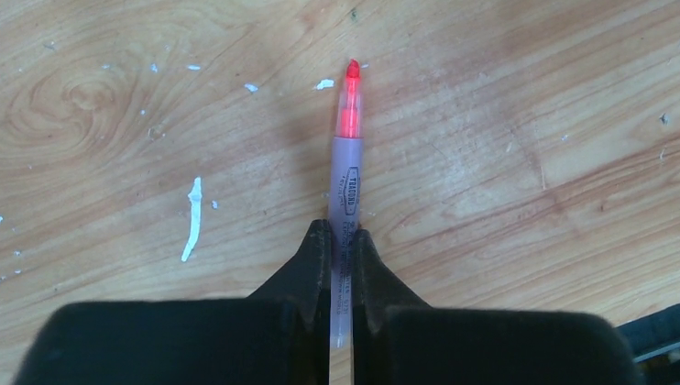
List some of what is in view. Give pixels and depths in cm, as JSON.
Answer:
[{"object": "pen", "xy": [347, 170], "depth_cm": 13.8}]

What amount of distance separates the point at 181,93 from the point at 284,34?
0.042 metres

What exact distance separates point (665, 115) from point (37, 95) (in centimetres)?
23.0

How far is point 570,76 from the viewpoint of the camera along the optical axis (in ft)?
0.462

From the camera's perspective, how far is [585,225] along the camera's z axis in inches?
6.04

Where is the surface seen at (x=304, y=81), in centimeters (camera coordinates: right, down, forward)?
(-1.3, -4.0, 14.0)

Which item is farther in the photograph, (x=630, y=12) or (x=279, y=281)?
(x=630, y=12)

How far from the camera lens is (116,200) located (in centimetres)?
14.9

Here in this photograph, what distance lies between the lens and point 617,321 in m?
0.163

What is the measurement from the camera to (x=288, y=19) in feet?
0.446

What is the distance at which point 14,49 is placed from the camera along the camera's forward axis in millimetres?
137

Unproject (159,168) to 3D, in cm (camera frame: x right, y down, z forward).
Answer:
(-6.7, -0.9, 14.7)

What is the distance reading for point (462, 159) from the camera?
0.147m

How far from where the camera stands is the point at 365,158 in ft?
0.481

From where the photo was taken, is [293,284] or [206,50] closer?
[293,284]

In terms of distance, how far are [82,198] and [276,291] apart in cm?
10.7

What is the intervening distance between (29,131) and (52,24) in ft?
0.128
